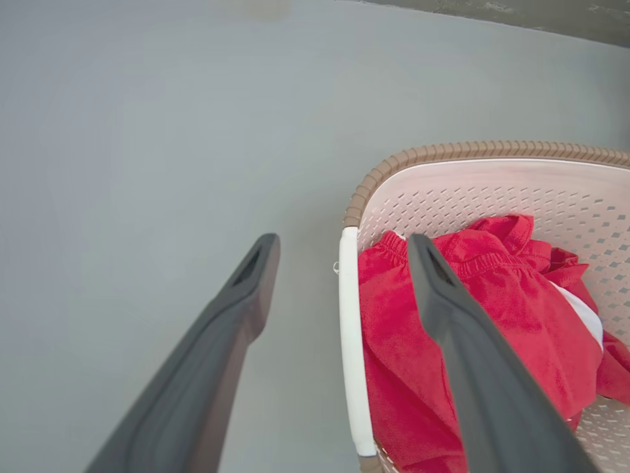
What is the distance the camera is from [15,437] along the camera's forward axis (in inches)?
9.94

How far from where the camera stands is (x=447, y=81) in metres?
0.40

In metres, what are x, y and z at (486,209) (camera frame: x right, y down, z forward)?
(0.150, -0.023, 0.270)

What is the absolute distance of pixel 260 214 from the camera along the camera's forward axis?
32.7 centimetres

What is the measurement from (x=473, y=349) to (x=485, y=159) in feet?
0.63

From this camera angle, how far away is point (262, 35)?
396 mm

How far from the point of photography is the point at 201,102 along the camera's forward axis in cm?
35.9

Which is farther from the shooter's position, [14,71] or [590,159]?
[14,71]

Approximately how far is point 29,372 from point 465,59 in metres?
0.59

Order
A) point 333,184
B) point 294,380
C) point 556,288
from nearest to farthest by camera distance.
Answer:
point 556,288
point 294,380
point 333,184

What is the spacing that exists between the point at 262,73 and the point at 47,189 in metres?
0.26

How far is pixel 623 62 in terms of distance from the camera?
1.472 ft

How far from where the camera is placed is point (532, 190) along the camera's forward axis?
0.25 m

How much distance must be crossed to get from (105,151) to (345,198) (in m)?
0.25

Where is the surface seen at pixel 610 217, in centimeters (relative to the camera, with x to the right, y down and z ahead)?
(25.5, -1.6, 25.2)

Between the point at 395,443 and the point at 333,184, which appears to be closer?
the point at 395,443

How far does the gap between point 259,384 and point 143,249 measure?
0.16 m

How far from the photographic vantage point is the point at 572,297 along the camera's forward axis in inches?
9.75

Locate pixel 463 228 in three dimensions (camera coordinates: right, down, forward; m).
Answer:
(0.139, -0.007, 0.291)

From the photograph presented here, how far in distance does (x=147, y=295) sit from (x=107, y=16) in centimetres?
35.4

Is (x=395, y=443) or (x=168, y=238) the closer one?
(x=395, y=443)

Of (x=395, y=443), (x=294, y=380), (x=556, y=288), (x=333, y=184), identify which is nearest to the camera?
(x=395, y=443)

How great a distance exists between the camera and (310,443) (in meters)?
0.27
